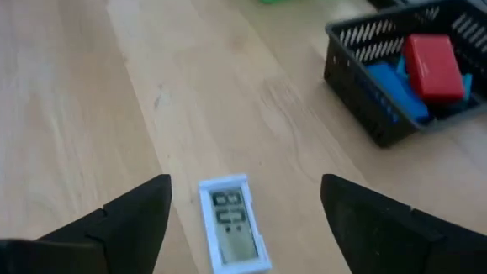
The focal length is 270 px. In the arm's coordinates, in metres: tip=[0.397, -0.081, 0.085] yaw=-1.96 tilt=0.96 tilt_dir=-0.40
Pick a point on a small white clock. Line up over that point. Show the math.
Small white clock: pixel (233, 228)
Where the gripper would land: (233, 235)
Gap right in the image ≈ 0.000 m
Gap up in the image ≈ 0.004 m
Image right, in the arm's axes = (cos(yaw), sin(yaw)) = (cos(-1.96), sin(-1.96)) = (-0.379, -0.925)
Image up, in the arm's axes = (-sin(yaw), cos(yaw)) = (0.925, -0.379)
Move = gap right · image right + gap up · image up = 0.000 · (-0.379, -0.925) + 0.004 · (0.925, -0.379) = (0.004, -0.002) m
Target = tip + move = (0.397, -0.081) + (0.004, -0.002) = (0.401, -0.083) m
Length of the move = √(0.004² + (-0.002)²) = 0.004 m
Lined up to begin with (within 0.02 m)? 0.004 < 0.02, so yes
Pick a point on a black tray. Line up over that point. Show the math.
Black tray: pixel (369, 44)
Where the gripper would land: (233, 235)
Gap right in the image ≈ 0.130 m
Gap up in the image ≈ 0.167 m
Image right, in the arm's axes = (cos(yaw), sin(yaw)) = (cos(-1.96), sin(-1.96)) = (-0.379, -0.925)
Image up, in the arm's axes = (-sin(yaw), cos(yaw)) = (0.925, -0.379)
Move = gap right · image right + gap up · image up = 0.130 · (-0.379, -0.925) + 0.167 · (0.925, -0.379) = (0.105, -0.184) m
Target = tip + move = (0.397, -0.081) + (0.105, -0.184) = (0.502, -0.265) m
Length of the move = √(0.105² + (-0.184)²) = 0.212 m
Lined up to begin with (within 0.02 m)? 0.212 ≥ 0.02, so no
